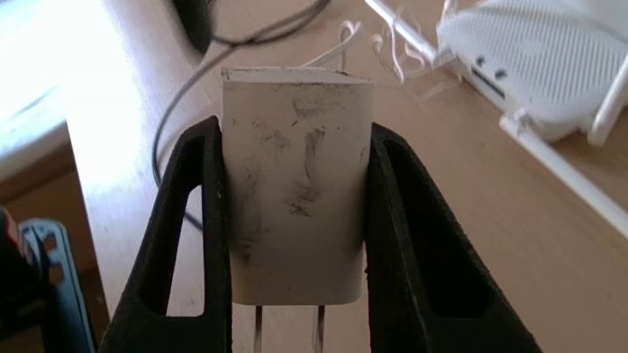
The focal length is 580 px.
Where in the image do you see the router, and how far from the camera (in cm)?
[537,57], 59.9 cm

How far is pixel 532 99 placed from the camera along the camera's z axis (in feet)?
1.854

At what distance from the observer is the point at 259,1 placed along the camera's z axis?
895 mm

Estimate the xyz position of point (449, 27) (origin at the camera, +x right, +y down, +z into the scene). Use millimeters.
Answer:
(150, -169, 669)

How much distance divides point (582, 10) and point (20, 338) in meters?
0.675

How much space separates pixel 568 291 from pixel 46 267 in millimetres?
515

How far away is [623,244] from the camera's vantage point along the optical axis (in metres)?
0.483

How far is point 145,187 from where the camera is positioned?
25.90 inches

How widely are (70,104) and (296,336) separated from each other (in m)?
0.529

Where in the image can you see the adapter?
(295, 193)

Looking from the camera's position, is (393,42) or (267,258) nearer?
(267,258)

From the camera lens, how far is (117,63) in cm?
86.0

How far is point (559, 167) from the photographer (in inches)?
20.23

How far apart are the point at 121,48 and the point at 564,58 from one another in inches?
24.78

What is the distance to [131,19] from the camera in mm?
939

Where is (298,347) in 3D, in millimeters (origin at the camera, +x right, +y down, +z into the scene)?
(-14, 141, 485)

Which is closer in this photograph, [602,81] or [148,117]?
[602,81]

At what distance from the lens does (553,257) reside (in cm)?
48.7

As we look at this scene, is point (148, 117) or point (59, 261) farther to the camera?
point (148, 117)
